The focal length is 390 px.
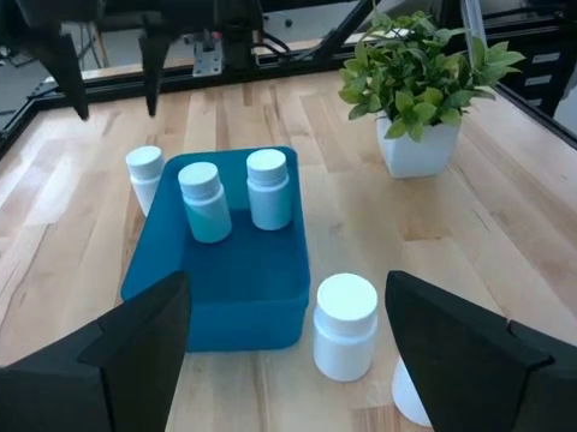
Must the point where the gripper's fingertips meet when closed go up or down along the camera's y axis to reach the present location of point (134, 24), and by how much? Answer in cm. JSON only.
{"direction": "up", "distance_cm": 17.1}

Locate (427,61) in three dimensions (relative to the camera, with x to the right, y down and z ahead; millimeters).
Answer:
(123, -138, 361)

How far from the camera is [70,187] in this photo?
1.512ft

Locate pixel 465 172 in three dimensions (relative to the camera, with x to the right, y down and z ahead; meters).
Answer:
(0.193, -0.048, 0.446)

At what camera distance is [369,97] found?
372 mm

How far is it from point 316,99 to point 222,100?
15.1 cm

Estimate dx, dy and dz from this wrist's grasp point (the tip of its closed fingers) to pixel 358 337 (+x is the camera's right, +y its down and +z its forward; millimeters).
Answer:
(41, 52, 127)

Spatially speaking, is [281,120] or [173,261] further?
[281,120]

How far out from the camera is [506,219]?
1.263 ft

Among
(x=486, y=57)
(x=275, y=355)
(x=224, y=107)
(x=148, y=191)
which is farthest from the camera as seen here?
(x=224, y=107)

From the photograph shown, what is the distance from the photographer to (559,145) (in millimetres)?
476

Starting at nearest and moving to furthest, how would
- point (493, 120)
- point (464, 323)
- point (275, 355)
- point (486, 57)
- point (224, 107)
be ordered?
point (464, 323) → point (275, 355) → point (486, 57) → point (493, 120) → point (224, 107)

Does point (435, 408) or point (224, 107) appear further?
point (224, 107)

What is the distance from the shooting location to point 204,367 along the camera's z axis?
27.9 centimetres

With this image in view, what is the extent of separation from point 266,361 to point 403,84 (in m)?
0.28

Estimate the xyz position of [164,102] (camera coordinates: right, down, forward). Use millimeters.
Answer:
(-209, -190, 639)

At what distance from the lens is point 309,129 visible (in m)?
0.54

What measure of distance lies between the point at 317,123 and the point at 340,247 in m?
0.25

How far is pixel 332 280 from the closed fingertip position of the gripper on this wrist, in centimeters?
14.2

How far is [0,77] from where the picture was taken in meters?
3.21

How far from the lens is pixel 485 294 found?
12.55 inches

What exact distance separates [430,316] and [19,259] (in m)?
0.42

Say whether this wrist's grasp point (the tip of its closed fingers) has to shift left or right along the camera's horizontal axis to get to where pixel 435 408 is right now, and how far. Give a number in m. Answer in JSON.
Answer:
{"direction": "right", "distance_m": 0.031}

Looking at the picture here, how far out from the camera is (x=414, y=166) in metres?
0.43

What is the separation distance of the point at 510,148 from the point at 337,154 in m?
0.20

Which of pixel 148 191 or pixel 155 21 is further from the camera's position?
pixel 148 191
